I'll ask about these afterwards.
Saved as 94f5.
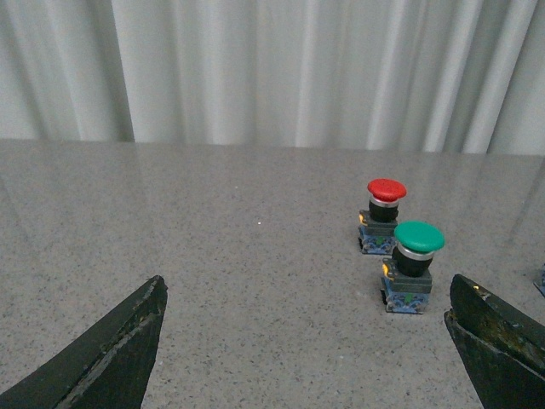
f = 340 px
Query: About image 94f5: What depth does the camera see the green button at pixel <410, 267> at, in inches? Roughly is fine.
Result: 11 inches.
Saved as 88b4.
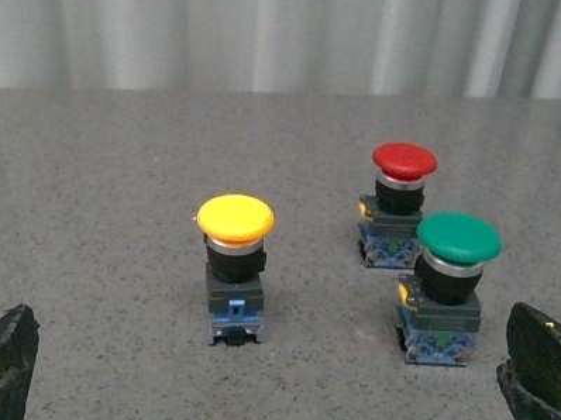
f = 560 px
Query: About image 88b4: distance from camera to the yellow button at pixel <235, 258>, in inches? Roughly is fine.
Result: It's 11 inches away.
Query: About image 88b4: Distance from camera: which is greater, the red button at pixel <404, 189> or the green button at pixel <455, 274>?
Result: The red button, by depth.
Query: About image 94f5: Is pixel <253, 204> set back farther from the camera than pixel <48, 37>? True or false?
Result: False
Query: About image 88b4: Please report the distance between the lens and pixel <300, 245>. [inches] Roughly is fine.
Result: 16 inches from the camera.
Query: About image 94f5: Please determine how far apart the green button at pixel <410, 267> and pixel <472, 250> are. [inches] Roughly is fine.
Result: Roughly 6 inches.
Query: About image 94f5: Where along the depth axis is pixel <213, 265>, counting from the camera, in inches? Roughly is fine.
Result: Pixel <213, 265> sits about 14 inches away.
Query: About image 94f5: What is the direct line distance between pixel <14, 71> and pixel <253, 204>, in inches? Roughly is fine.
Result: approx 22 inches
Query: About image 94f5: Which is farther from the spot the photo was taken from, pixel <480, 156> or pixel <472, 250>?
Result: Pixel <480, 156>, by depth.
